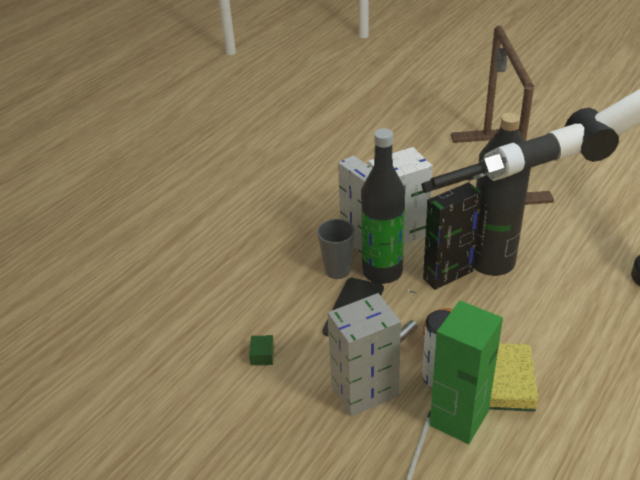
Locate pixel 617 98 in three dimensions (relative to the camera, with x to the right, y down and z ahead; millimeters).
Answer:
(722, -344, 1878)

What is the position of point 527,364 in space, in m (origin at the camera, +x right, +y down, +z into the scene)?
(0.328, 0.197, 1.224)

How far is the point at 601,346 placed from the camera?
4.213ft

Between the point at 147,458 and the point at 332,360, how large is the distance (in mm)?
313

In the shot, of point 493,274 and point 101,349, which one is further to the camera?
point 493,274

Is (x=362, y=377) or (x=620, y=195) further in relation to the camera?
(x=620, y=195)

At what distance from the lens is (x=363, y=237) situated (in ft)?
4.53

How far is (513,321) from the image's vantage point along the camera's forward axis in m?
1.34

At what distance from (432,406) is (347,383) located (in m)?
0.13

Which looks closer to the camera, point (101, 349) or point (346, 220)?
point (101, 349)

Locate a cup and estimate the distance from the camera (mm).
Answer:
[336, 251], 1382 mm

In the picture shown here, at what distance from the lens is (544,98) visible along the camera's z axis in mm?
1894

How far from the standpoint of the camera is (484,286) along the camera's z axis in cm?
140.5

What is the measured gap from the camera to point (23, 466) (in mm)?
1158

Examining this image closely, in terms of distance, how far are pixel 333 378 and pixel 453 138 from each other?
756mm

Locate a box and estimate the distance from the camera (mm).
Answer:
(451, 235), 1337 mm

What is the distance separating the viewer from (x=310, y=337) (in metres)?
1.33

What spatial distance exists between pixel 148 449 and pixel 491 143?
2.406 feet

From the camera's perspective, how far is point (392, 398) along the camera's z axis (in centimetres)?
122.0
